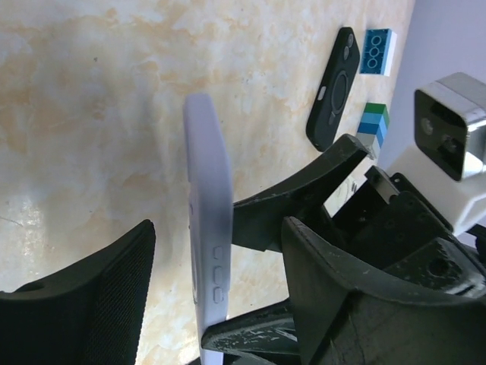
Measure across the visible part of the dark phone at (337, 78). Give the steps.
Actual size ~ 15.3 cm
Edges: (315, 146), (353, 32)
Size in the image = sqrt((353 - 315)**2 + (146 - 32)**2) = 120 px
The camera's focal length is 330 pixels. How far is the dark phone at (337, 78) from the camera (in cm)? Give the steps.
Depth = focal length * actual size / size in the image = 330 * 15.3 / 120 = 42.1 cm
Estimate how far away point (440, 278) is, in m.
0.14
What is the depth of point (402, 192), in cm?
18.1
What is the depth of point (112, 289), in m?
0.08
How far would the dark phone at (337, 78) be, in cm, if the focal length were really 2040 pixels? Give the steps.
Depth = focal length * actual size / size in the image = 2040 * 15.3 / 120 = 260.1 cm
